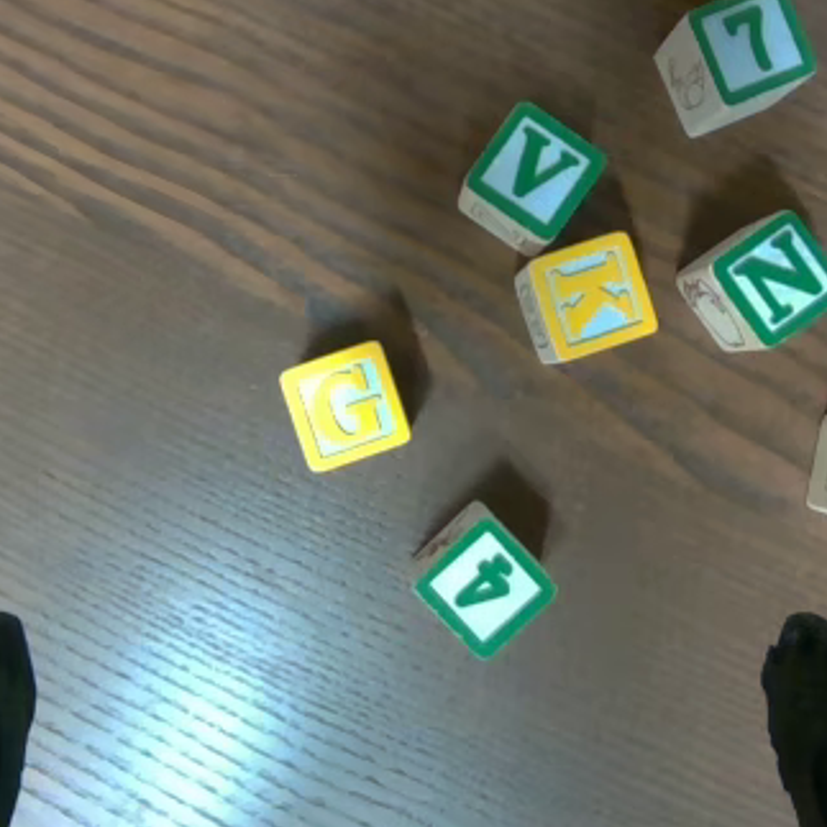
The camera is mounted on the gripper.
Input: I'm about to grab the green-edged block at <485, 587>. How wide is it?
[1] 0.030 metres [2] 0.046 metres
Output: 1
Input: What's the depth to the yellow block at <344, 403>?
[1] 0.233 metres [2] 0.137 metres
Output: 1
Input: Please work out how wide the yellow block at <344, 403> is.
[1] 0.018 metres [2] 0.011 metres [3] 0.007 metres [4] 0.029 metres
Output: 4
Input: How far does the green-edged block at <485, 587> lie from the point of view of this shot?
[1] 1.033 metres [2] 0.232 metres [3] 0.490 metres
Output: 2
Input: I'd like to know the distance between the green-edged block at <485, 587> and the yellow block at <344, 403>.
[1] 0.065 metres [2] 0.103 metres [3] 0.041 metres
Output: 1
